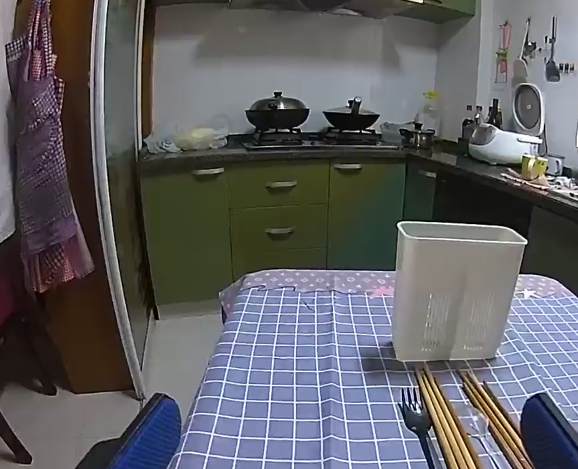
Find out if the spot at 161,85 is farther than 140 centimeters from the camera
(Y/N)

Y

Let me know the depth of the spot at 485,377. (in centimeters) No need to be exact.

42 centimeters

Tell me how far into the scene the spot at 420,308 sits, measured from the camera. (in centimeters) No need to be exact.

44 centimeters

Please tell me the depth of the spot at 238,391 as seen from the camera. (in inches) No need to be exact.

17 inches

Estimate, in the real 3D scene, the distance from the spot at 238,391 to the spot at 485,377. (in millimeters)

285 millimeters

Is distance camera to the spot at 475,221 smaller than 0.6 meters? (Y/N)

N

